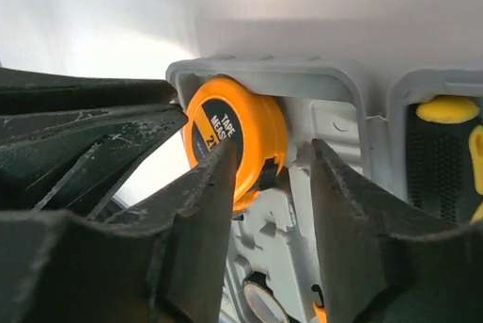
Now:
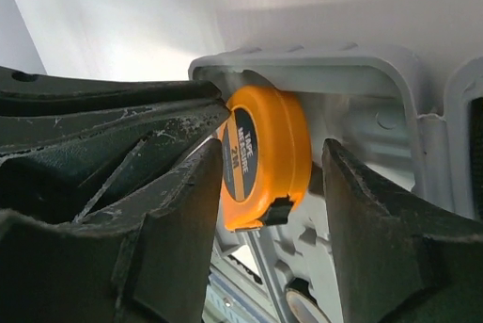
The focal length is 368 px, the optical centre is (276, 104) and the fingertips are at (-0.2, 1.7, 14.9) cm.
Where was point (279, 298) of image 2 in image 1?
[237, 292]
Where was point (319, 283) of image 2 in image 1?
[277, 275]
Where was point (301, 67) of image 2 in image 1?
[272, 74]
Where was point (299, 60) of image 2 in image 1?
[270, 68]
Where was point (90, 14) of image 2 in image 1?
[62, 12]
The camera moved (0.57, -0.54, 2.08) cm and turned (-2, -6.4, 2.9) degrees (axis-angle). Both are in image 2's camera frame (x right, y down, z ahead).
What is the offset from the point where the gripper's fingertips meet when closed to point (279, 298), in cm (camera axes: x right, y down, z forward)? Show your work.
Same point in image 1: (237, 292)
Lens distortion: small
With the camera's turn undone = (237, 292) rotated by (2, 6.4, -2.9) degrees = (288, 276)
Parallax in y = 276 - 298 = -22 px
Pixels from centre = 276 - 104 = 172 px
Depth = (focal length × move down - pixels from centre × move ahead) / parallax = (368 × (-0.54) - 172 × 2.08) / (-22) = (-198.72 - 357.76) / (-22) = -556.48 / (-22) = 25.3 cm
Right of the camera ≈ 0.2 cm
Down from the camera ≈ 13.5 cm
From the fingertips = (right, down, depth) - fingertips = (0.2, 13.5, 25.3) - (-0.2, 1.7, 14.9) = (0.4, 11.8, 10.4) cm
Would closing now pinch that exact spot? no
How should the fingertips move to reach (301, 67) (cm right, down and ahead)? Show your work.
Same point in image 1: (272, 74)
Lens distortion: small
With the camera's turn undone = (272, 74) rotated by (2, 6.4, -2.9) degrees = (311, 60)
Parallax in x = 311 - 301 = 10 px
Pixels from centre = 311 - 276 = 35 px
Depth = (focal length × move right - pixels from centre × move ahead) / parallax = (368 × 0.57 - 35 × 2.08) / 10 = (209.76 - 72.8) / 10 = 136.96 / 10 = 13.7 cm
Right of the camera = (x - centre x) × depth / focal length = (301 - 276) × 13.7 / 368 = 0.9 cm
Down from the camera = (y - centre y) × depth / focal length = (67 - 104) × 13.7 / 368 = -1.4 cm
From the fingertips = (right, down, depth) - fingertips = (0.9, -1.4, 13.7) - (-0.2, 1.7, 14.9) = (1.1, -3.1, -1.2) cm
Would closing now pinch that exact spot? no
